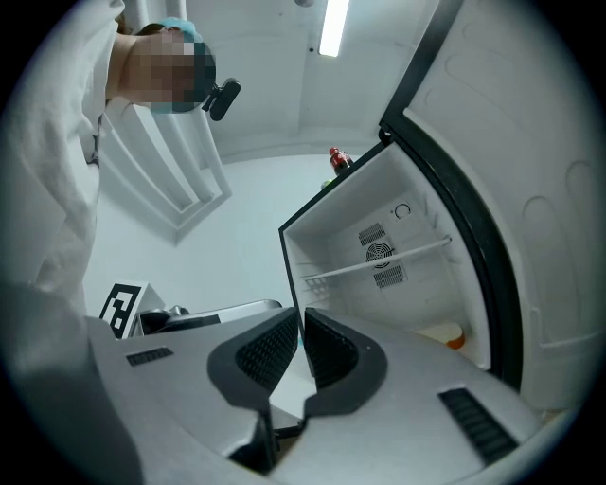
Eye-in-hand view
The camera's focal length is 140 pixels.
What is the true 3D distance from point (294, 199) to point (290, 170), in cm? 48.1
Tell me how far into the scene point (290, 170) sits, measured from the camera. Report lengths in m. 1.594
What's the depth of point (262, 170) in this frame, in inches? 62.2
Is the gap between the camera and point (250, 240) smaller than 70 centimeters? No
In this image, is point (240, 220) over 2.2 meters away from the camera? No
